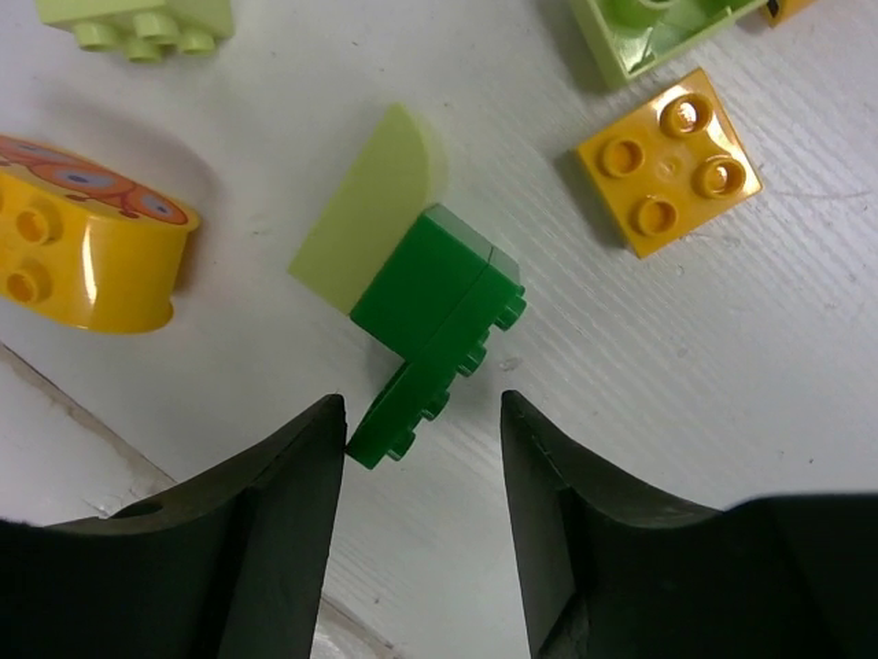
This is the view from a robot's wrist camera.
Question: From the gripper, is the pale lime wedge @ 368,209 toward the right or left edge of the image?
Answer: Left.

Question: Is the dark green brick @ 436,323 misaligned with the gripper's forward direction by a distance of more than 4 centimetres?
Answer: Nope.

Question: Does moving the gripper forward 6 centimetres result in the fingertips stopping short of the pale lime wedge @ 368,209?
Answer: Nope.

Question: If you start at the dark green brick @ 436,323 and move toward the pale lime wedge @ 368,209 in the picture, do you go down or up?
Answer: Up.

